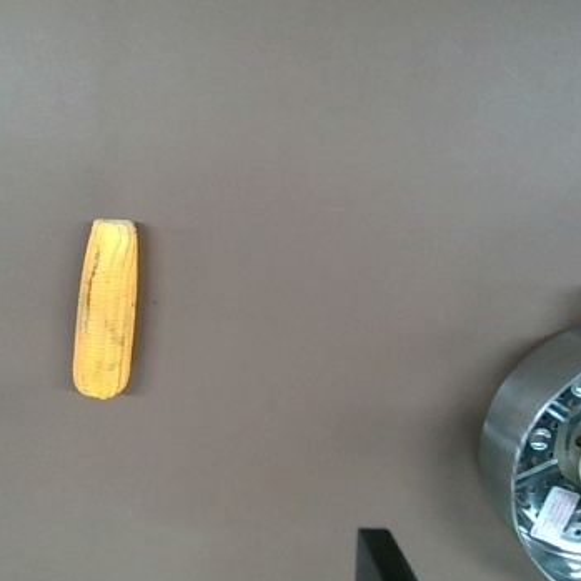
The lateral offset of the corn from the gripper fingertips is 7.4 cm left.
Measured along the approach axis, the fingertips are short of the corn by 38.0 cm.
